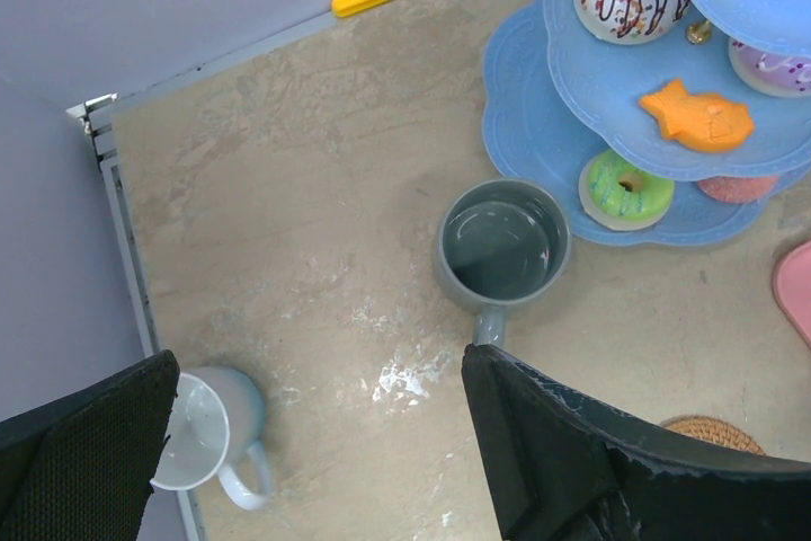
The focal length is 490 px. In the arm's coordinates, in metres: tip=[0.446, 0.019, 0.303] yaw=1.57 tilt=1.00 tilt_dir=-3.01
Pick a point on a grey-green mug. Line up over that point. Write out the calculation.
Grey-green mug: pixel (502, 239)
Spot straight below the gripper: (407, 353)
Gap right in the image ~ 0.084 m
Gap up in the image ~ 0.096 m
Image right, in the arm's axes = (cos(yaw), sin(yaw)) = (cos(1.57), sin(1.57)) = (0.001, 1.000)
Image up, in the arm's axes = (-sin(yaw), cos(yaw)) = (-1.000, 0.001)
Move = gap right * image right + gap up * image up = 0.084 * (0.001, 1.000) + 0.096 * (-1.000, 0.001) = (-0.096, 0.084) m
New position = tip + move = (0.446, 0.019) + (-0.096, 0.084) = (0.350, 0.103) m
Length of the move = sqrt((-0.096)**2 + 0.084**2) = 0.128 m
Lined up to begin with (within 0.02 m)? 0.128 >= 0.02, so no
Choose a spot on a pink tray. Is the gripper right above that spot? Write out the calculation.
Pink tray: pixel (798, 276)
Spot straight below the gripper: (407, 353)
Gap right in the image ~ 0.305 m
Gap up in the image ~ 0.058 m
Image right, in the arm's axes = (cos(yaw), sin(yaw)) = (cos(1.57), sin(1.57)) = (0.001, 1.000)
Image up, in the arm's axes = (-sin(yaw), cos(yaw)) = (-1.000, 0.001)
Move = gap right * image right + gap up * image up = 0.305 * (0.001, 1.000) + 0.058 * (-1.000, 0.001) = (-0.058, 0.305) m
New position = tip + move = (0.446, 0.019) + (-0.058, 0.305) = (0.388, 0.324) m
Length of the move = sqrt((-0.058)**2 + 0.305**2) = 0.310 m
Lined up (within 0.02 m)? 0.310 >= 0.02, so no
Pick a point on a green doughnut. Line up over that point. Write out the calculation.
Green doughnut: pixel (632, 194)
Spot straight below the gripper: (407, 353)
Gap right in the image ~ 0.177 m
Gap up in the image ~ 0.119 m
Image right, in the arm's axes = (cos(yaw), sin(yaw)) = (cos(1.57), sin(1.57)) = (0.001, 1.000)
Image up, in the arm's axes = (-sin(yaw), cos(yaw)) = (-1.000, 0.001)
Move = gap right * image right + gap up * image up = 0.177 * (0.001, 1.000) + 0.119 * (-1.000, 0.001) = (-0.119, 0.177) m
New position = tip + move = (0.446, 0.019) + (-0.119, 0.177) = (0.327, 0.196) m
Length of the move = sqrt((-0.119)**2 + 0.177**2) = 0.213 m
Lined up to begin with (within 0.02 m)? 0.213 >= 0.02, so no
